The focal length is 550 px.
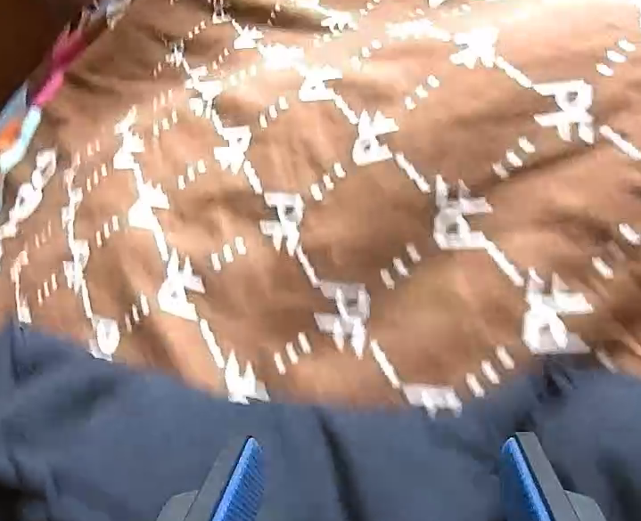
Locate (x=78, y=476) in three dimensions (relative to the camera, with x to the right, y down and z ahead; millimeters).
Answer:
(-110, 94, 216)

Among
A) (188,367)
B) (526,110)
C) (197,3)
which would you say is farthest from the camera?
(197,3)

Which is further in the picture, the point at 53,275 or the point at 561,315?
the point at 53,275

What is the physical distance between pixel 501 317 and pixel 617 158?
0.092 metres

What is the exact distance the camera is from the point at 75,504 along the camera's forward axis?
0.674 feet

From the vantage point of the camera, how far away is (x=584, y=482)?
0.152 metres

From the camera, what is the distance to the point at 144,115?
477 mm

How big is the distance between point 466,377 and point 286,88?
0.244 meters

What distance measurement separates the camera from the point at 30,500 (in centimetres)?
21.4

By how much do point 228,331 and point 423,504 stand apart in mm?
160

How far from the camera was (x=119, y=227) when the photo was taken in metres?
0.381

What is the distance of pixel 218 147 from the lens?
0.378m

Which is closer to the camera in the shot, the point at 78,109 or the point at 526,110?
the point at 526,110

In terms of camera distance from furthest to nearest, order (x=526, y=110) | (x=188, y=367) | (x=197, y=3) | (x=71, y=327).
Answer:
(x=197, y=3) → (x=71, y=327) → (x=188, y=367) → (x=526, y=110)

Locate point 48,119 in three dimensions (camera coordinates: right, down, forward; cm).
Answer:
(-37.9, -19.9, 68.0)

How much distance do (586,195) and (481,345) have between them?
84mm

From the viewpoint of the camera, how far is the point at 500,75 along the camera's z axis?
277mm

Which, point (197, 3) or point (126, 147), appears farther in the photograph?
point (197, 3)

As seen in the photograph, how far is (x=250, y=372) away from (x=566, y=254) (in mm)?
172

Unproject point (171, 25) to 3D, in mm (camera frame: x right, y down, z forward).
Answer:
(-182, -283, 602)

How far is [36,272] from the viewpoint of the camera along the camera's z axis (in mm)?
432

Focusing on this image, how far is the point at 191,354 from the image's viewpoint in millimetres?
305

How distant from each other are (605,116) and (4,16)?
1.179 m
